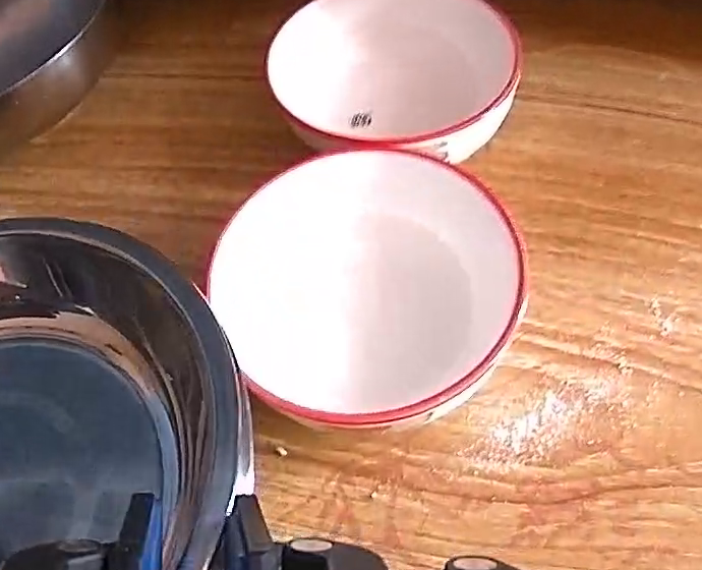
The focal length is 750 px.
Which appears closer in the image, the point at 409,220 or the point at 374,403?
the point at 374,403

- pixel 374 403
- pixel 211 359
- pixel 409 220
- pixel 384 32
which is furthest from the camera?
pixel 384 32

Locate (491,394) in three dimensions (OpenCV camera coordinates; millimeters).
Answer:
(43, 32, 222)

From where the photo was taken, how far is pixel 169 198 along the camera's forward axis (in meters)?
0.278

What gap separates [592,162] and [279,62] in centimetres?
11.9

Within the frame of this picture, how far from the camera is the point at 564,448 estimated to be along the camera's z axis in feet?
0.691

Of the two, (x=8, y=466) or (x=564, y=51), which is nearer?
(x=8, y=466)

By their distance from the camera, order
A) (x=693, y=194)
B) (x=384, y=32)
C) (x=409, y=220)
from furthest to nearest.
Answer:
(x=384, y=32) > (x=693, y=194) > (x=409, y=220)

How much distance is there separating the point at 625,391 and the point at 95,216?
201 mm

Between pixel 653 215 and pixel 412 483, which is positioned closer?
pixel 412 483

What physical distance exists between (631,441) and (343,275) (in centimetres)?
10.1

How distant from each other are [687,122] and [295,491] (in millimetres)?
202

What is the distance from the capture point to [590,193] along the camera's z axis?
0.257 m

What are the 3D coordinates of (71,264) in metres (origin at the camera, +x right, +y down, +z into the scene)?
(-0.071, -0.006, 0.182)

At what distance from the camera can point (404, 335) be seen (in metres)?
0.221

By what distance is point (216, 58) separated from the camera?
0.319 m

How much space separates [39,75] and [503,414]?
0.200 meters

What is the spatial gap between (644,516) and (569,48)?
0.190 m

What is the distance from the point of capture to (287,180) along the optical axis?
0.228m

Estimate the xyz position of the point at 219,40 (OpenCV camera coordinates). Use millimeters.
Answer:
(-56, -112, 326)

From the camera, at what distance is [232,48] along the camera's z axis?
32.2cm

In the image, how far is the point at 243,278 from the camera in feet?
0.706

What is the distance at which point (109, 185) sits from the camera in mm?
286
